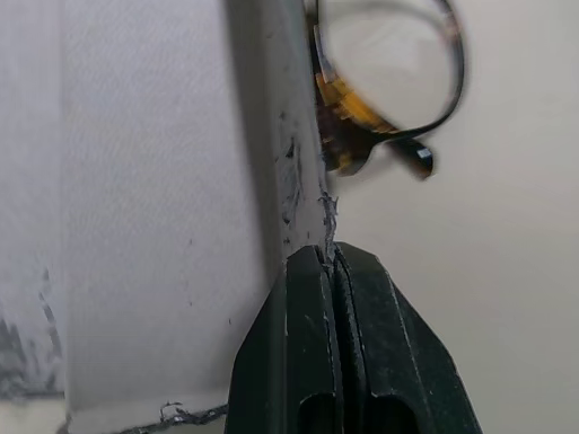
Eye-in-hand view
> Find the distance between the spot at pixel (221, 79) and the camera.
Somewhere near 4.8 inches.
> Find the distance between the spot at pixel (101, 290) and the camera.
Somewhere near 4.2 inches.
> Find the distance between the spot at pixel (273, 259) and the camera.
Somewhere near 4.4 inches.
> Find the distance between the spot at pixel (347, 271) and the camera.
Somewhere near 3.0 inches.
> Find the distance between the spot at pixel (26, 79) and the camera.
Somewhere near 4.7 inches.
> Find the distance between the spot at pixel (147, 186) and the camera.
Somewhere near 4.4 inches.
